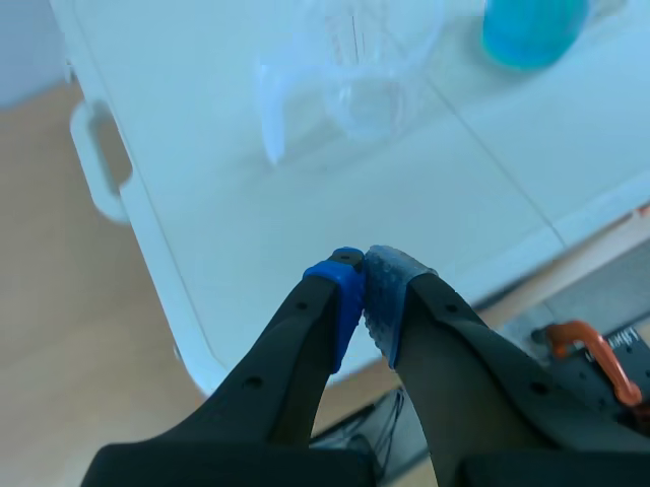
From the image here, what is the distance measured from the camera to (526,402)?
61 mm

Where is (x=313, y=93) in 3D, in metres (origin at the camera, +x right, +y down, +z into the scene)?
(-0.013, -0.138, 0.348)

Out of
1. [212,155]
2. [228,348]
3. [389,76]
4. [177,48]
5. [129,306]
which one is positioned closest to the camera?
[389,76]

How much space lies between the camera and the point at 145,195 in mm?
327

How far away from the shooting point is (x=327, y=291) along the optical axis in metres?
0.100

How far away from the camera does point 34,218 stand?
60.8cm

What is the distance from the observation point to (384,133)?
12.74 inches

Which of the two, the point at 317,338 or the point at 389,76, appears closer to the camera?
the point at 317,338

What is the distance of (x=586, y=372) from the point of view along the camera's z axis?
43.9 centimetres

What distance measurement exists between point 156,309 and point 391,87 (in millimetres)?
436

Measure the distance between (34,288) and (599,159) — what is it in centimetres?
69.4

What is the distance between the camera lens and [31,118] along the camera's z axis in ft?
2.236

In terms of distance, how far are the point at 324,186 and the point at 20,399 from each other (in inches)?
19.98

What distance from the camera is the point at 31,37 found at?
0.630 meters

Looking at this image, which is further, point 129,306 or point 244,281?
point 129,306

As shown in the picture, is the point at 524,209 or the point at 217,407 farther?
the point at 524,209

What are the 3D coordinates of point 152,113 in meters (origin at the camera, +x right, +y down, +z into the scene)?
(-0.159, -0.126, 0.359)

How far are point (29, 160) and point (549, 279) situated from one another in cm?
79.4

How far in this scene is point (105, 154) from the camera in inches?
13.96

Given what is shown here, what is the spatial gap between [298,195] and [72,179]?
503 millimetres

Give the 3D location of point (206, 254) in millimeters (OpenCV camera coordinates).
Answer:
(-92, 2, 302)

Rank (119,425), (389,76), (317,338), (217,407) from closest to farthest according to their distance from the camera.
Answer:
(217,407), (317,338), (389,76), (119,425)

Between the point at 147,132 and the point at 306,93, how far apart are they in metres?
0.144
